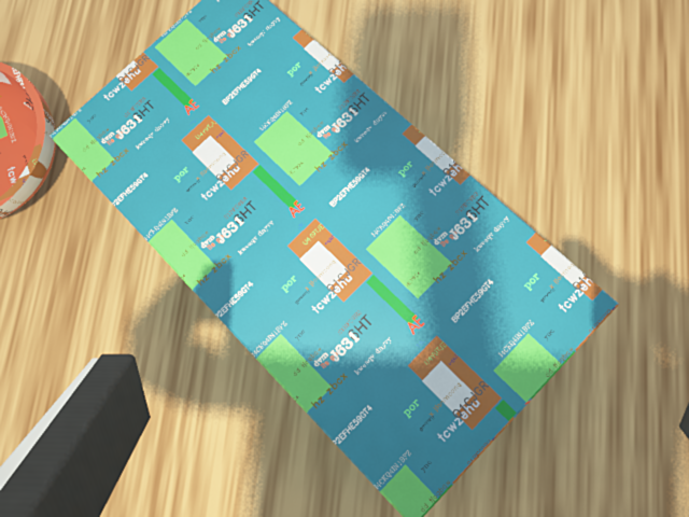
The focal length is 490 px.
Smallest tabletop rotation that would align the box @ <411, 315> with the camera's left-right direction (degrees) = 45
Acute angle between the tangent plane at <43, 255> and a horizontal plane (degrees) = 0
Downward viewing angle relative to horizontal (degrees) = 78
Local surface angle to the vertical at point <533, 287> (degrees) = 90
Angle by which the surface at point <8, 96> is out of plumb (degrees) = 41
